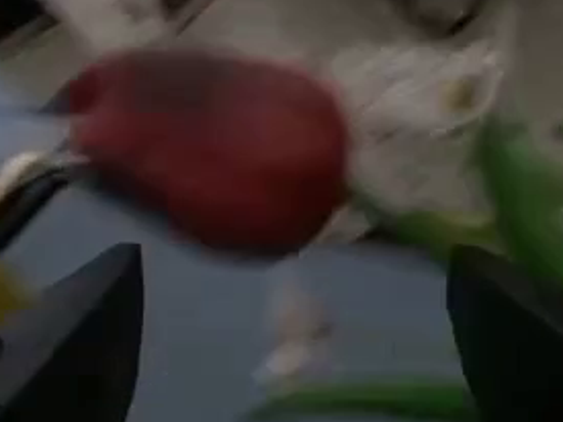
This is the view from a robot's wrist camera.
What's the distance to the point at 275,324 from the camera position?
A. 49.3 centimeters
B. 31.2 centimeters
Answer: A
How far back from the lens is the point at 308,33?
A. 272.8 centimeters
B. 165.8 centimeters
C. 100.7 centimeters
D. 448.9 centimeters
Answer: A
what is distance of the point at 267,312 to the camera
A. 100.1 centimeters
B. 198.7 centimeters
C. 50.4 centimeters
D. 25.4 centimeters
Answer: C
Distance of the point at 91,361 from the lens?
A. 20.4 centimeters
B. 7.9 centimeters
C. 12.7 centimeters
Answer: B
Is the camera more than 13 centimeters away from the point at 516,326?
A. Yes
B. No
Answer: B
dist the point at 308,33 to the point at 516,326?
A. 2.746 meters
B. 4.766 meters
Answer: A
